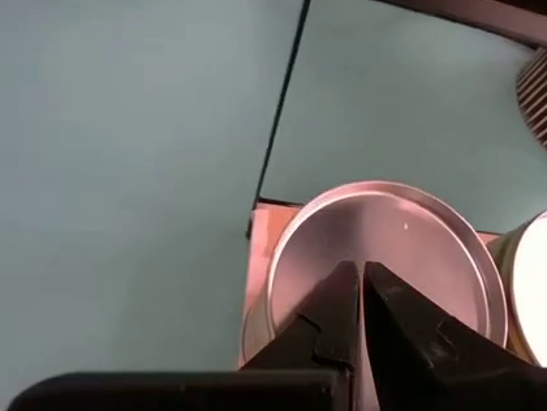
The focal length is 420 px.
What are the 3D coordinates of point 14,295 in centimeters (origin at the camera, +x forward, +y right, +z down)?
(22.8, -12.7, 4.5)

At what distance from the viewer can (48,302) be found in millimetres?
228

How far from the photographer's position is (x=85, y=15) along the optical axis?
305mm

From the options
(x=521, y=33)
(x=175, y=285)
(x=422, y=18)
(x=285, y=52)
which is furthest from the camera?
(x=422, y=18)

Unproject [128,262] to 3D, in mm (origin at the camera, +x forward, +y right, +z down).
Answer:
(241, -77, 31)

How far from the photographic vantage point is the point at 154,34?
308 mm

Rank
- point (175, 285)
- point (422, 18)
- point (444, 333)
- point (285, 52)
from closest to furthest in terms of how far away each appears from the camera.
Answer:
point (444, 333), point (175, 285), point (285, 52), point (422, 18)

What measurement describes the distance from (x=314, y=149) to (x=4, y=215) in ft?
0.592

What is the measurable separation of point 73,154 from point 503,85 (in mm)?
331

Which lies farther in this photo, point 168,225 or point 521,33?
point 168,225

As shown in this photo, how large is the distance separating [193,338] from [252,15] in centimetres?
23.8

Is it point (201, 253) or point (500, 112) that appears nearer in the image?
point (201, 253)

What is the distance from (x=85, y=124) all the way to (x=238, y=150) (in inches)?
3.60

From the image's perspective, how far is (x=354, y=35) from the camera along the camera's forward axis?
1.111 feet

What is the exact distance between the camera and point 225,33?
0.318 m

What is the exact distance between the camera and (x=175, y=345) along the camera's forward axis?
227 mm

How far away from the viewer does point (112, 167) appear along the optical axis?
0.263 meters

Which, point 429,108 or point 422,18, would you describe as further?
point 422,18

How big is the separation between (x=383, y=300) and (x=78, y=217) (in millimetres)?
211

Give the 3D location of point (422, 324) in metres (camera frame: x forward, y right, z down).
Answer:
(0.069, 0.025, 0.020)

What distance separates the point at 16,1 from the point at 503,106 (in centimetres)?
36.2

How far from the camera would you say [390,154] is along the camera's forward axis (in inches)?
11.67

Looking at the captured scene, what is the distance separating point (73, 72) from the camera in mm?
286
